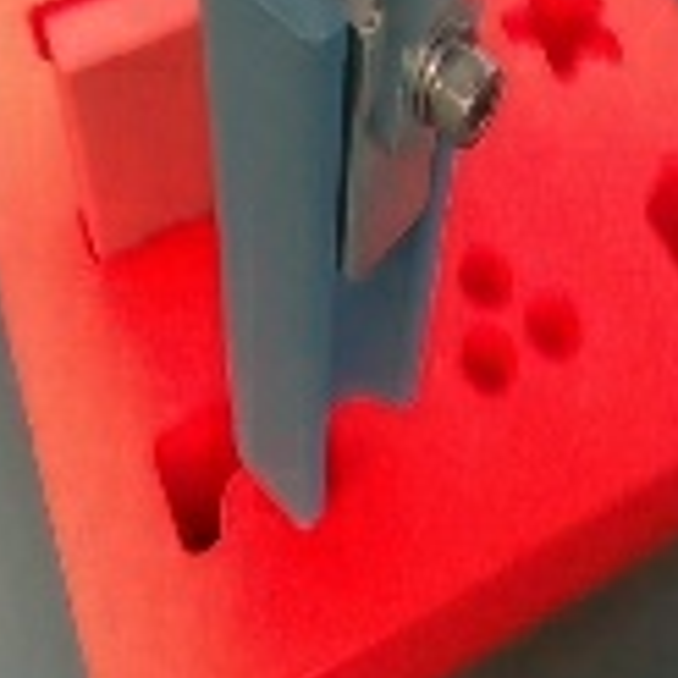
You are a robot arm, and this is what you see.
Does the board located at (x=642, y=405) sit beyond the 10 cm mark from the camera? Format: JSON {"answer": true}
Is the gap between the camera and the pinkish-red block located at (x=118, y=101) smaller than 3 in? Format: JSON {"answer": false}
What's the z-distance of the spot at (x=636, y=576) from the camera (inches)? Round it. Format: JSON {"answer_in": 10}
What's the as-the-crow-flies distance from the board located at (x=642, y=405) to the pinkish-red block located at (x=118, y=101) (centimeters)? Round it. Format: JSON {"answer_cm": 14}
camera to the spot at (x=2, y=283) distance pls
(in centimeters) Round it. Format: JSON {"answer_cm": 23}
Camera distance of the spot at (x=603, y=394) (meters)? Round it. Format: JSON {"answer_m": 0.22}
